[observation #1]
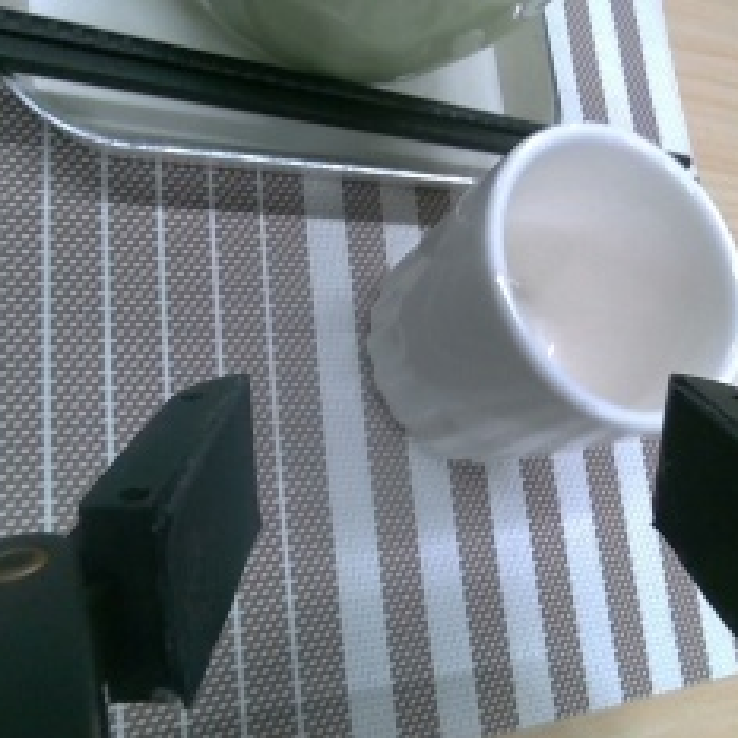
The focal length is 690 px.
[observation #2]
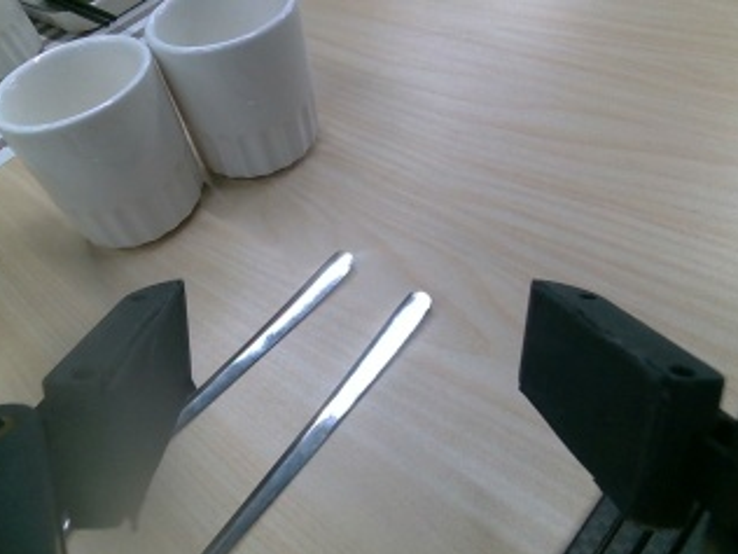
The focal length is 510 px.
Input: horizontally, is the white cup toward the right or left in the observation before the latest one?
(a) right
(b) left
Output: a
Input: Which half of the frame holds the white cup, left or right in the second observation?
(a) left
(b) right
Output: a
